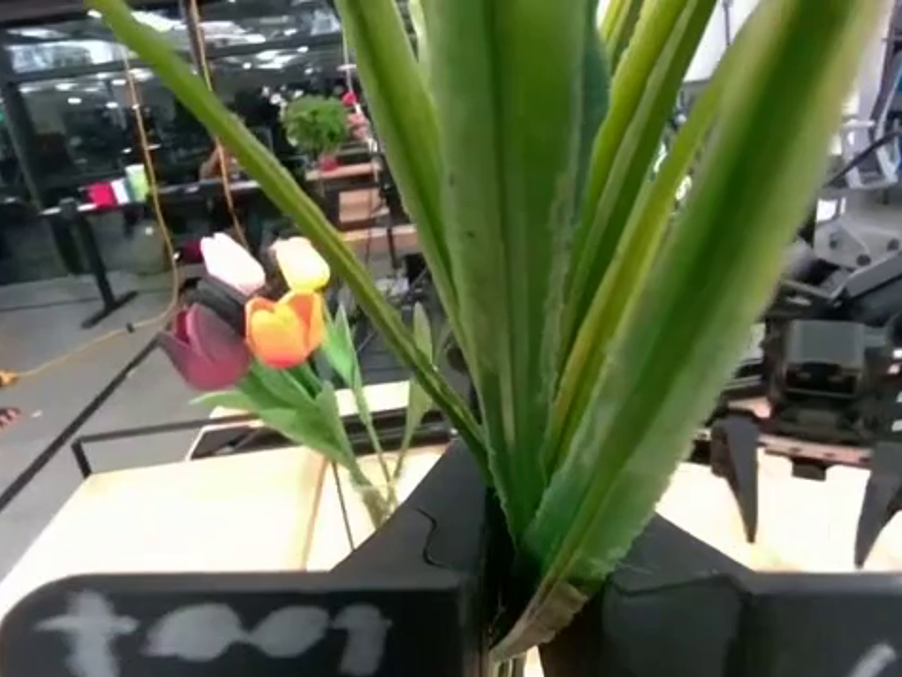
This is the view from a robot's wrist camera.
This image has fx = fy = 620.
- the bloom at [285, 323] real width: 1.6 inches
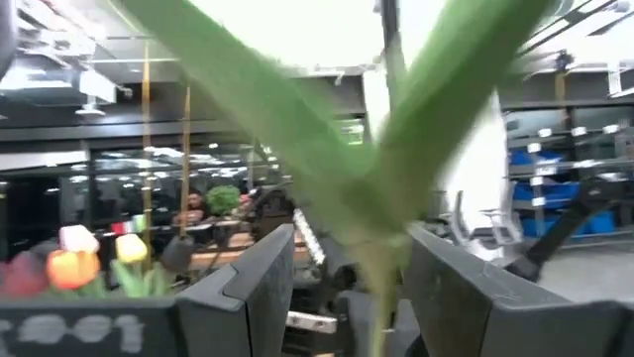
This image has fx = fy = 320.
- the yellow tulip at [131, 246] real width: 1.7 inches
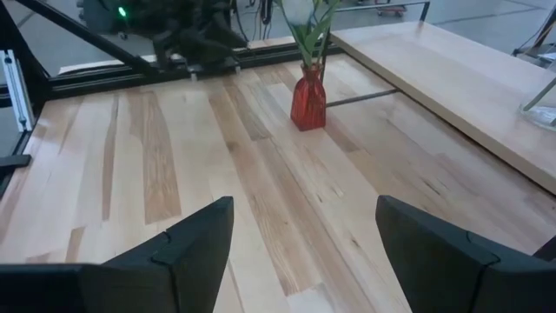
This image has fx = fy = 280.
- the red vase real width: 2.2 inches
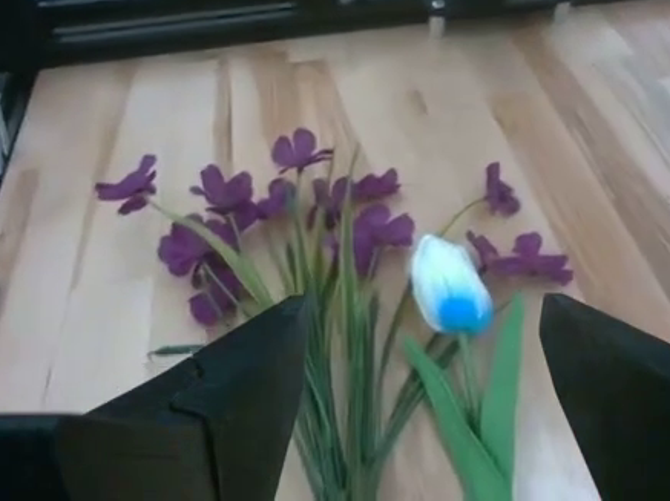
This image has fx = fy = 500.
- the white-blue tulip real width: 1.2 inches
